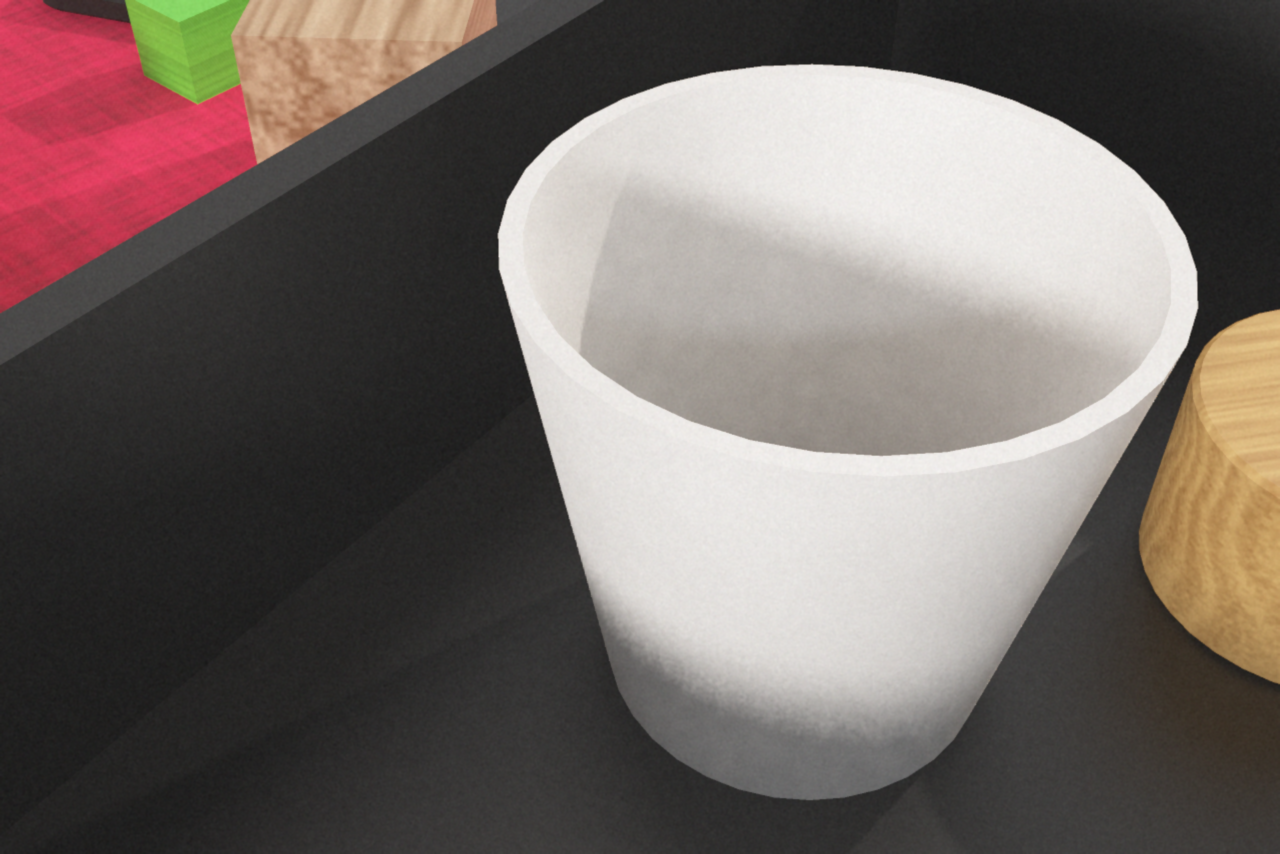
Along the camera's viewing axis, the cup @ column 838, row 337 is 0.233 metres out.
Seen from the camera, point column 1135, row 839 lies at a depth of 0.209 metres.
The distance between the lens and point column 580, row 297 is 0.205 metres.
From the lens, point column 419, row 180 is about 0.224 metres away.
The camera is separated from point column 1168, row 638 by 0.236 metres.
The scene depth at point column 451, row 613 is 0.239 metres.
Measured from the camera, point column 411, row 147 is 0.220 metres away.
The camera sees point column 386, row 78 at a depth of 0.298 metres.
